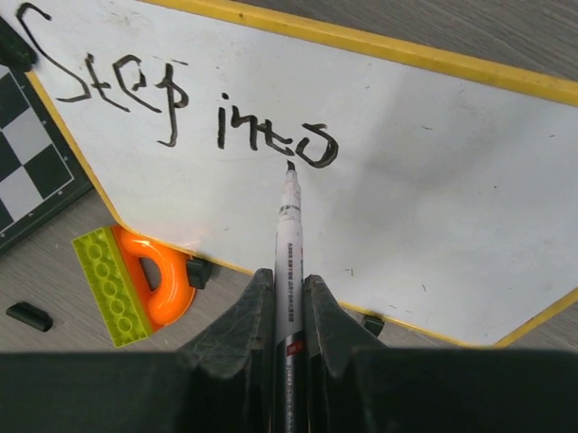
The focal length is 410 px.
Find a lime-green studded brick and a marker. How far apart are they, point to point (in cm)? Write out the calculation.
Lime-green studded brick: pixel (95, 248), depth ≈ 33.5 cm
Marker: pixel (290, 419), depth ≈ 9.4 cm
Gap in the image plane ≈ 16.7 cm
Depth gap = 33.5 − 9.4 = 24.1 cm
Distance = √(gap in the image plane² + depth gap²) = √(16.7² + 24.1²) = 29.3 cm
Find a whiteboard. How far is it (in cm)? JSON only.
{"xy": [489, 189], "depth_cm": 16.5}
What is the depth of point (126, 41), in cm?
16.8
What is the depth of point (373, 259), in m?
0.24
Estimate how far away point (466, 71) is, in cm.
12.9
